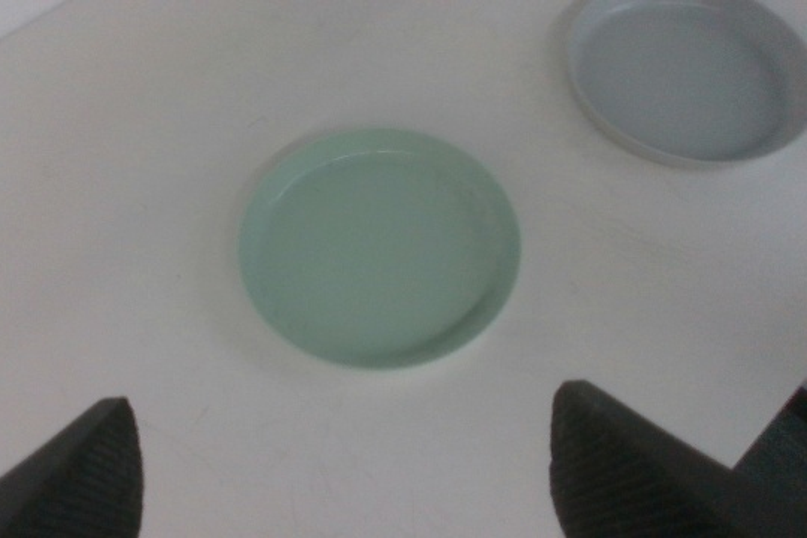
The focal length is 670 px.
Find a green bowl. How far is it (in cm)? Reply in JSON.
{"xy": [380, 248], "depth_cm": 46.9}
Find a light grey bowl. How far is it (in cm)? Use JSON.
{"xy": [689, 66], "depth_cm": 54.1}
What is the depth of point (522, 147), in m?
0.512
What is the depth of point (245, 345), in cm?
43.8
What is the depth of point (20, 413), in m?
0.421
